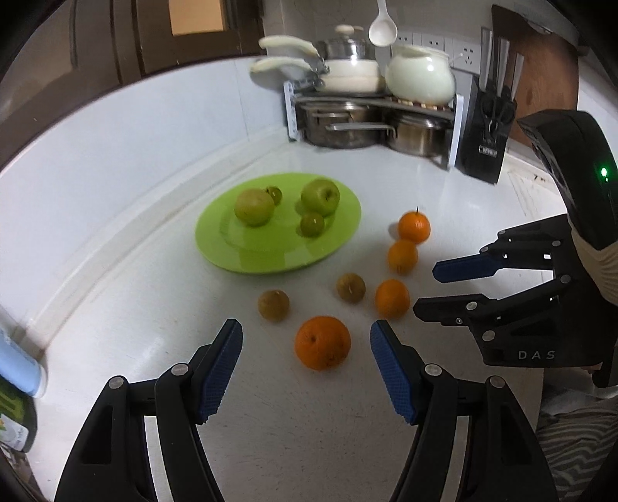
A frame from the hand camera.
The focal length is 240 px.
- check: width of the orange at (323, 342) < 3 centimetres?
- no
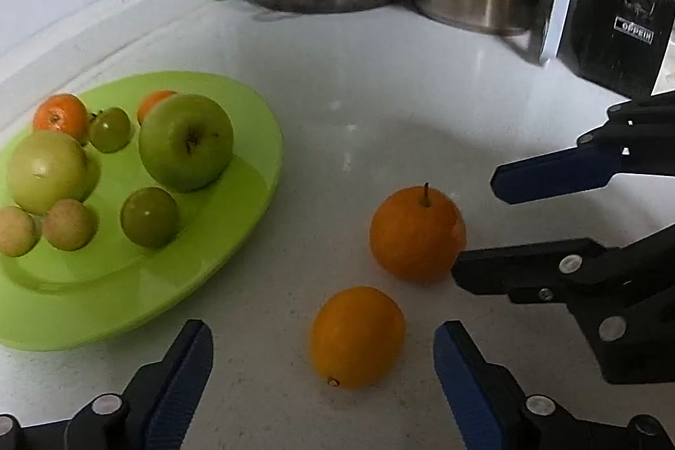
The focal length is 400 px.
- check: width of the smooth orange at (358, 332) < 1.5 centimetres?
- no
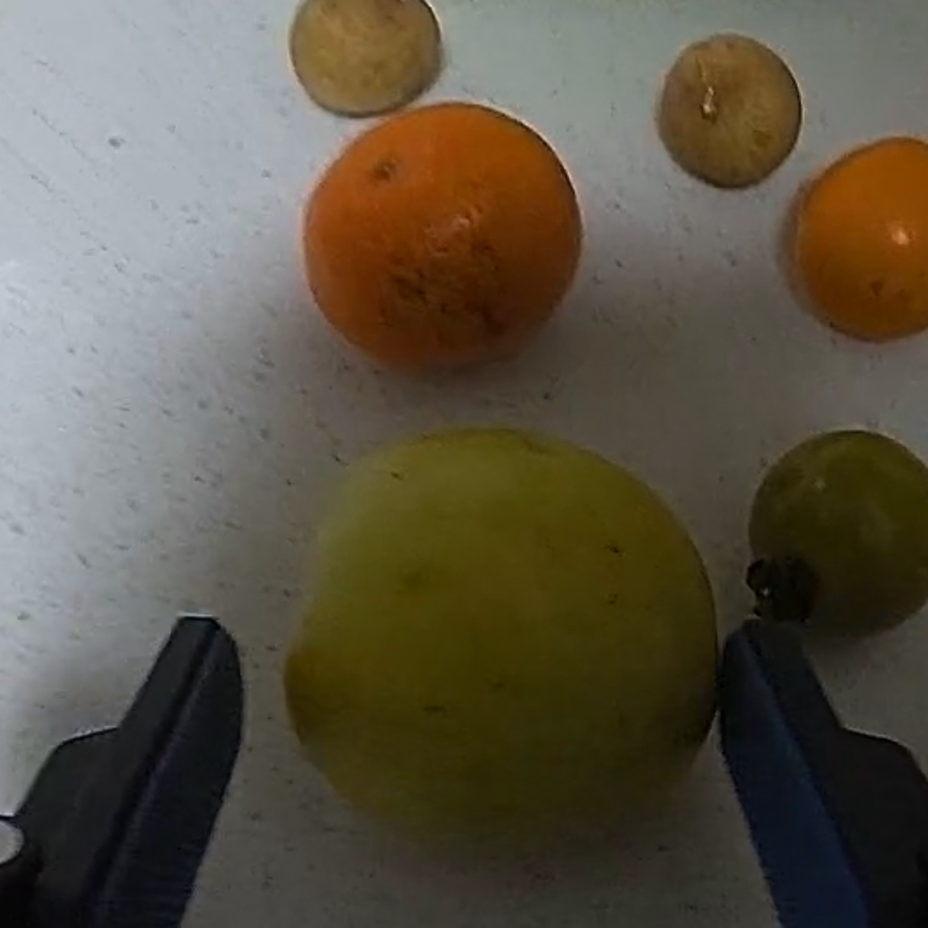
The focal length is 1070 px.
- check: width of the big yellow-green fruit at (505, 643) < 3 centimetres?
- no
